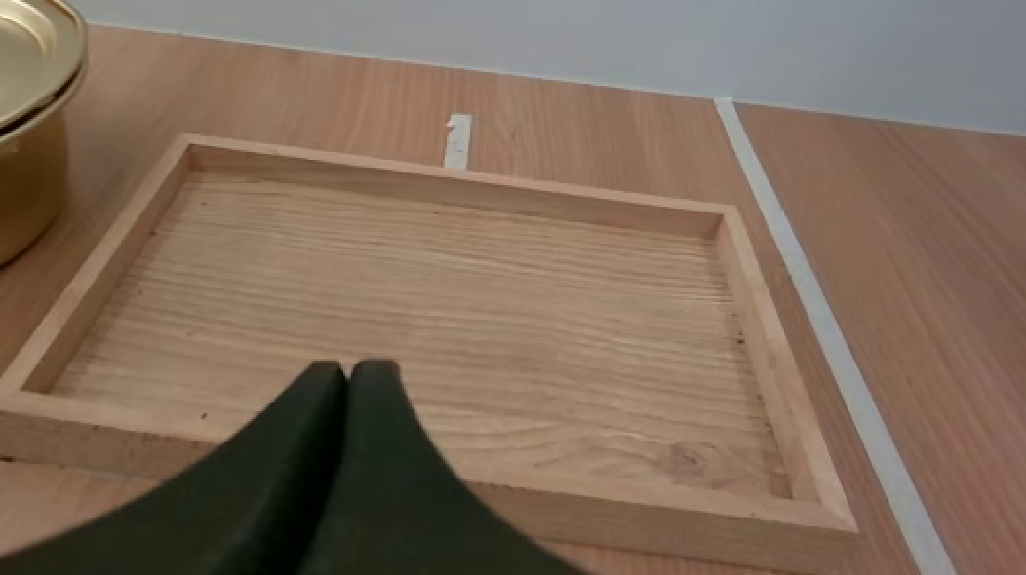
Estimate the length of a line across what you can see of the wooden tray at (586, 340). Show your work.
True size ≈ 25.9 cm
Edge pixels: (63, 294), (807, 395)
Size in pixels = √((807 - 63)² + (395 - 294)²) = 751 px
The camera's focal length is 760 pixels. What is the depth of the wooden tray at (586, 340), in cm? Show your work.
Distance from the camera = focal length · true size / size in pixels = 760 · 25.9 / 751 = 26.2 cm
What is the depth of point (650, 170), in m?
0.405
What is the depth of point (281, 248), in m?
0.316
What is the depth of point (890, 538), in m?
0.241
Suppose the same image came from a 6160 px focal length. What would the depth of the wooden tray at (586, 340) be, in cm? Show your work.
Distance from the camera = focal length · true size / size in pixels = 6160 · 25.9 / 751 = 212.4 cm
